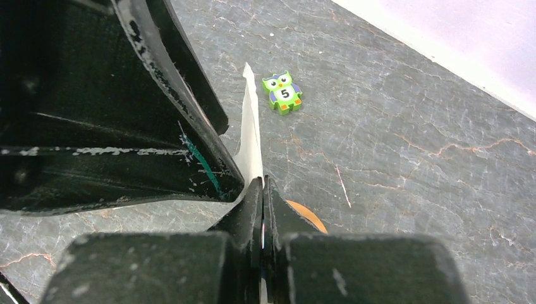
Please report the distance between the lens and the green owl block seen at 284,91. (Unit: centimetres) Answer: About 45.3 cm
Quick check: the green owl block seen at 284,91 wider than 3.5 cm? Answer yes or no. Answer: Yes
